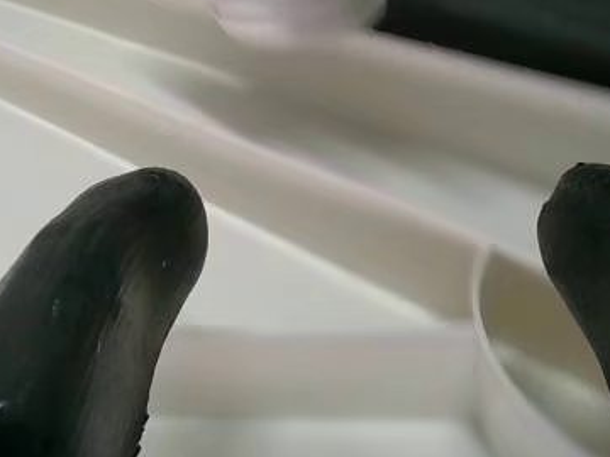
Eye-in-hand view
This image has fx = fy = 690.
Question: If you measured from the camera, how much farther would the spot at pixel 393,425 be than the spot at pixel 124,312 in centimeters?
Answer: 7.1 cm.

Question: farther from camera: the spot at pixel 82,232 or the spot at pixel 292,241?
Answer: The spot at pixel 292,241.

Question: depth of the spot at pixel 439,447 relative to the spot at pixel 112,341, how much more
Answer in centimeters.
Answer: 6.8 cm.

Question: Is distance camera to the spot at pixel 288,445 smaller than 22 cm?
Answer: Yep.

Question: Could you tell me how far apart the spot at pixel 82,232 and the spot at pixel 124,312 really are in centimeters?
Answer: 1.0 cm.

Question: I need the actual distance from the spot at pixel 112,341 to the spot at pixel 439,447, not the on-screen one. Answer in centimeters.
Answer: 8.8 cm.

